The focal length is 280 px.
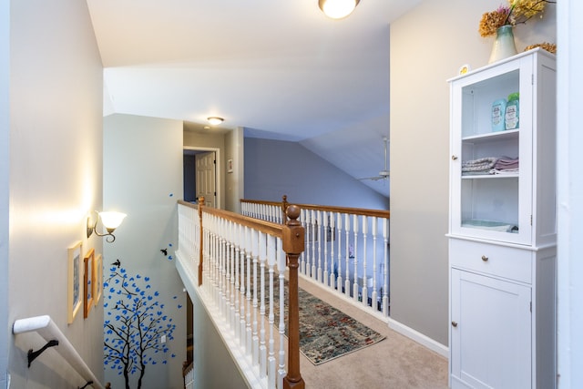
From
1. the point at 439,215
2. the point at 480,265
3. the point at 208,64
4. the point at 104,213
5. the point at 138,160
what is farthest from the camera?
the point at 138,160

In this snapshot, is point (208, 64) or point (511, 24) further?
point (208, 64)

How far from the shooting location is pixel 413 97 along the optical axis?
2.08 metres

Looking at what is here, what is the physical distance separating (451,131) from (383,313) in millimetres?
1616

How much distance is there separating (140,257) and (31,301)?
4.24 m

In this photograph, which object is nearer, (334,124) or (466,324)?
(466,324)

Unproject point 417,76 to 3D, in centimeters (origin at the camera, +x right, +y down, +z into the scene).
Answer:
(92, -86, 205)

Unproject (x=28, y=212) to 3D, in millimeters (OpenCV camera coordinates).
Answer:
(-956, 66, 1022)

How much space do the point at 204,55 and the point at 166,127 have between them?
266 centimetres

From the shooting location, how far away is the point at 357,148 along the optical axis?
244 inches

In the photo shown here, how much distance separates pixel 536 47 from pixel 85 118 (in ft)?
8.90

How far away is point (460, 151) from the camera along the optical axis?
1.55 m

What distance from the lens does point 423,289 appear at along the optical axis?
202cm

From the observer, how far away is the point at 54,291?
134 centimetres

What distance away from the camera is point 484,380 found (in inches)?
56.2

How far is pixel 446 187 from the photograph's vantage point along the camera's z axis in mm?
1856

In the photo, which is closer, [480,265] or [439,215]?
[480,265]

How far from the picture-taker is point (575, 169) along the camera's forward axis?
1.08 ft

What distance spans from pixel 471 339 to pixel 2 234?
78.6 inches

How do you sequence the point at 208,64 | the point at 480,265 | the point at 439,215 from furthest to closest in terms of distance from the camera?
the point at 208,64 → the point at 439,215 → the point at 480,265

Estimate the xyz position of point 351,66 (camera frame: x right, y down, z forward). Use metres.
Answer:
(0.64, -1.37, 3.00)

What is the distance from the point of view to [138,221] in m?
4.84

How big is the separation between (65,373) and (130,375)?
4.68 m
